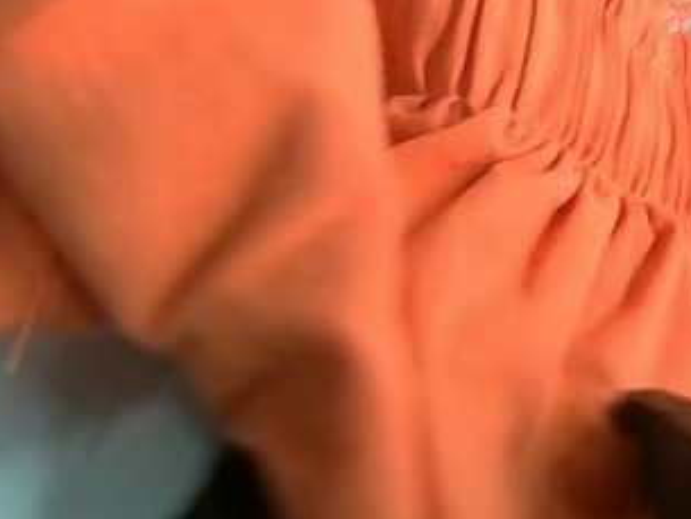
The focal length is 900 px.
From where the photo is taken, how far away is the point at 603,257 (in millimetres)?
107

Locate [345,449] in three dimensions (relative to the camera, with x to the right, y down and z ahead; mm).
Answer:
(0, 14, 67)

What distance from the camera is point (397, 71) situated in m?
0.105

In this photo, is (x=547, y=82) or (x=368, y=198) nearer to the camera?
(x=368, y=198)

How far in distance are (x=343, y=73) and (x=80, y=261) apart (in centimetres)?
2.7

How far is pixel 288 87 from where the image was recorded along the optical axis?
7.3cm

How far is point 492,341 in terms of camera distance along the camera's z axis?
0.290ft

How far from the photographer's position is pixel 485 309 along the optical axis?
0.297ft

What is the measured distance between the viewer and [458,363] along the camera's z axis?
0.084 meters

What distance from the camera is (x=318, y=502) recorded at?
0.067 metres

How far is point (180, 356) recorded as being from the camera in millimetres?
71

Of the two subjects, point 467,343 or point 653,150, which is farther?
point 653,150

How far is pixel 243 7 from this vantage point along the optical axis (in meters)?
0.073

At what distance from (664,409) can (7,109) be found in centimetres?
6.3

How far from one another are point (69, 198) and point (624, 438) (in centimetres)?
5.9

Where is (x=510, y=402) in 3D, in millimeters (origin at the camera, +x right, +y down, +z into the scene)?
(16, 14, 85)

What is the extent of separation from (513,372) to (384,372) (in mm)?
23

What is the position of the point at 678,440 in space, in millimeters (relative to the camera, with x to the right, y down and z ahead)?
(30, 16, 78)

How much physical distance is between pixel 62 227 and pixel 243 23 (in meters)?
0.021

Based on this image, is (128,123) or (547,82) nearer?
(128,123)
